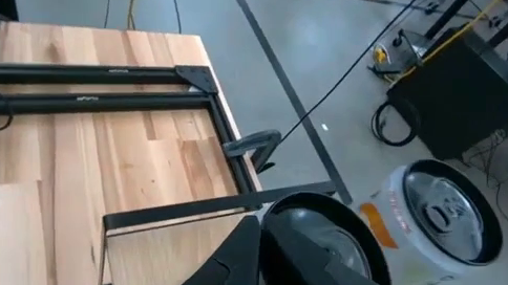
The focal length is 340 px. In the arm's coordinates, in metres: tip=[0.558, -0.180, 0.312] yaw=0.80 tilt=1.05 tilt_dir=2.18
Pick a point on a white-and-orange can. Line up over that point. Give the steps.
White-and-orange can: at (435, 219)
Where the gripper would land: below the picture
Error right in the picture ≈ 0.087 m
Error up in the picture ≈ 0.023 m
Picture right, in the arm's axes = (cos(yaw), sin(yaw)) = (cos(0.80), sin(0.80)) = (0.697, 0.717)
Picture up, in the arm's axes = (-sin(yaw), cos(yaw)) = (-0.717, 0.697)
Move = error right * picture right + error up * picture up = 0.087 * (0.697, 0.717) + 0.023 * (-0.717, 0.697) = (0.044, 0.078) m
Goal = tip + move = (0.558, -0.180) + (0.044, 0.078) = (0.602, -0.102) m
Distance to move = sqrt(0.044^2 + 0.078^2) = 0.090 m
Lined up before moving (within 0.02 m)? 0.090 >= 0.02, so no
